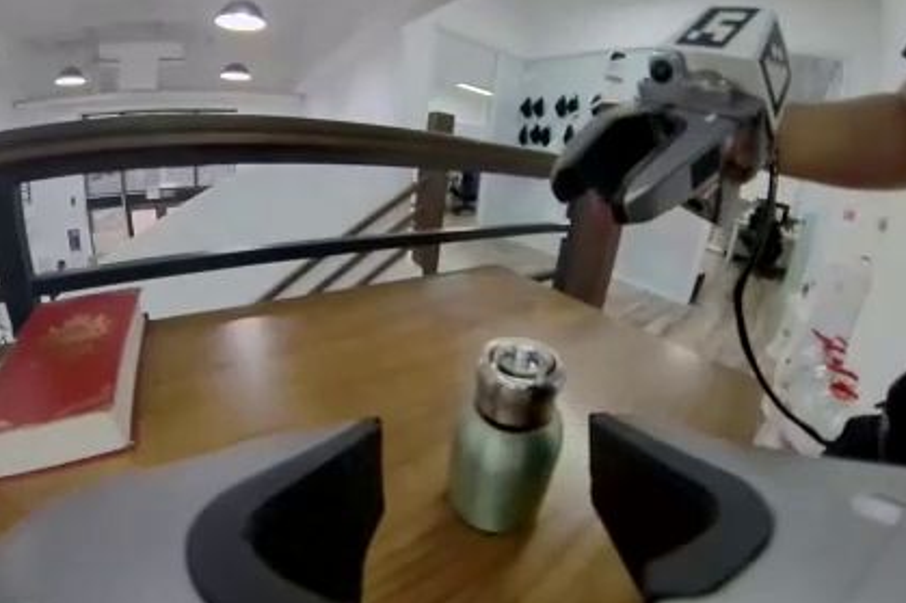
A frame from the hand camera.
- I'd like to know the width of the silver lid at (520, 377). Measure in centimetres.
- 4.7cm
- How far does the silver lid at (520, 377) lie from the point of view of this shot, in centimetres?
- 16.6cm
